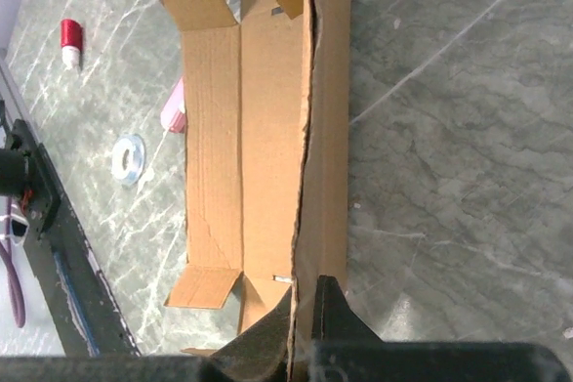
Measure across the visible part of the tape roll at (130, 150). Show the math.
Actual span ≈ 5.0 cm
Edges: (128, 135), (128, 185)
Span in the image = 185 − 135 = 50 px
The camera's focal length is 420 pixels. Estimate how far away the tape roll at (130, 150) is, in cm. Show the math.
Depth = focal length × actual span ÷ span in the image = 420 × 5.0 ÷ 50 = 42.0 cm
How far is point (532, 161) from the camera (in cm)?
19.7
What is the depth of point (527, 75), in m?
0.201
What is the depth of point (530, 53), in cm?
20.0
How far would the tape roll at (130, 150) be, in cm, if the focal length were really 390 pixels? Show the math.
Depth = focal length × actual span ÷ span in the image = 390 × 5.0 ÷ 50 = 39.0 cm
